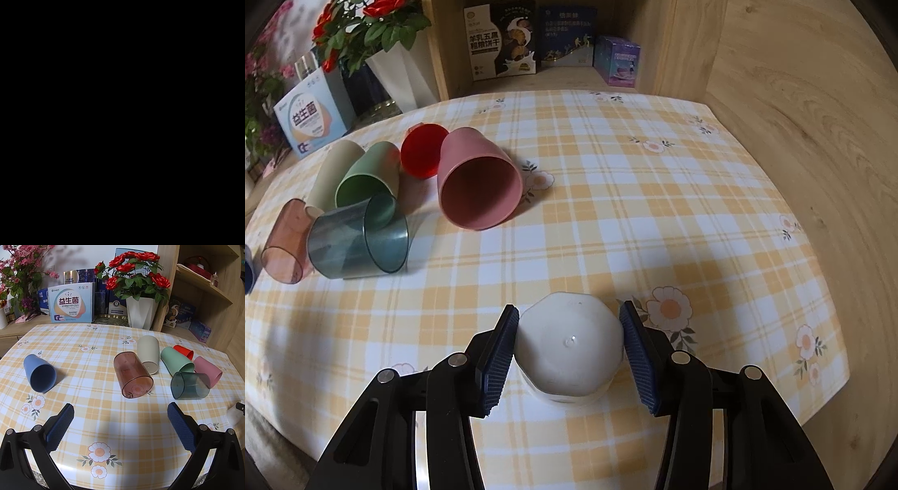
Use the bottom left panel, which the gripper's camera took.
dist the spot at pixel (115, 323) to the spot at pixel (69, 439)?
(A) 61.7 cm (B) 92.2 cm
A
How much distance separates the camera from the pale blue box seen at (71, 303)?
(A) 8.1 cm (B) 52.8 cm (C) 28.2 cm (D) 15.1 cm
B
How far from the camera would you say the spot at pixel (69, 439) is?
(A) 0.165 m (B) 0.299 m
A
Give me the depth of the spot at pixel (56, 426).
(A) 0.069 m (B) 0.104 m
A
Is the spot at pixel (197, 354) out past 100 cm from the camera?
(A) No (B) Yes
A
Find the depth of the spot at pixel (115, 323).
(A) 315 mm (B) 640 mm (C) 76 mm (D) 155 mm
B
